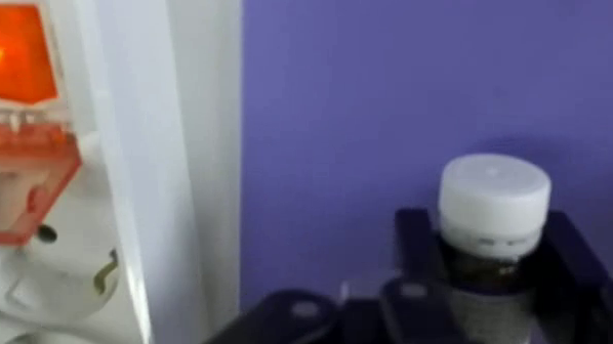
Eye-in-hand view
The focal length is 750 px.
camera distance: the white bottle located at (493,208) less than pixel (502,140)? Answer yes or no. yes
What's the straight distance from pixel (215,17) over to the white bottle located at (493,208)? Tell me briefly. My estimate is 0.080 metres.
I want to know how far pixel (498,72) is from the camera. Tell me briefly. Approximately 0.175 metres.
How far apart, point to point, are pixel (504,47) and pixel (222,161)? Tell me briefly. Looks like 0.078 metres.
